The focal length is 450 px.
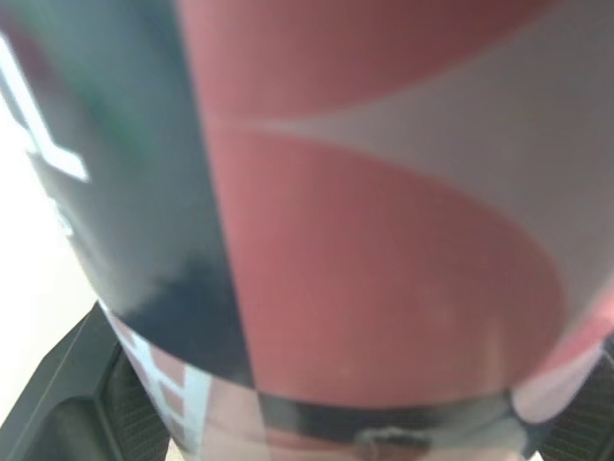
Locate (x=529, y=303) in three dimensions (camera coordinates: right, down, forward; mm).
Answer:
(26, 8, 52)

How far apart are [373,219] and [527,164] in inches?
0.60

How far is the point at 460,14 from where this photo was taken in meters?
0.037

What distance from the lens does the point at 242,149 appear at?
42mm

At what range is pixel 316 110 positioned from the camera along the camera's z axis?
0.040 m

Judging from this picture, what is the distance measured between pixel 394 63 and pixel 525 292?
30 mm

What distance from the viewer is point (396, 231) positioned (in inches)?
1.77

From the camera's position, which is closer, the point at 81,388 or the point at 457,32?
the point at 457,32

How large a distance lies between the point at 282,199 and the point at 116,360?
3.6 cm

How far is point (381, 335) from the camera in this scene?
5.2 centimetres

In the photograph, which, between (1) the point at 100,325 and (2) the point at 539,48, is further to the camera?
(1) the point at 100,325

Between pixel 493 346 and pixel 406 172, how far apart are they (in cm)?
2.7

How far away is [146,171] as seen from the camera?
4.6cm

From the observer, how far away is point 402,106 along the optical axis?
4.0 centimetres

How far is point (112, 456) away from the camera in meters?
0.062

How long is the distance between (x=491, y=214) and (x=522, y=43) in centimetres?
1.6

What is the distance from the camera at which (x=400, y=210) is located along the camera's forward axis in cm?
4.4

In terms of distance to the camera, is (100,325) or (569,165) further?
(100,325)

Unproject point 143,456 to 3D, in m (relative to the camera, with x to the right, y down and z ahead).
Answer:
(-0.025, 0.034, 0.067)

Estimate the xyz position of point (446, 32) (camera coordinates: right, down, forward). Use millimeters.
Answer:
(11, -16, 37)
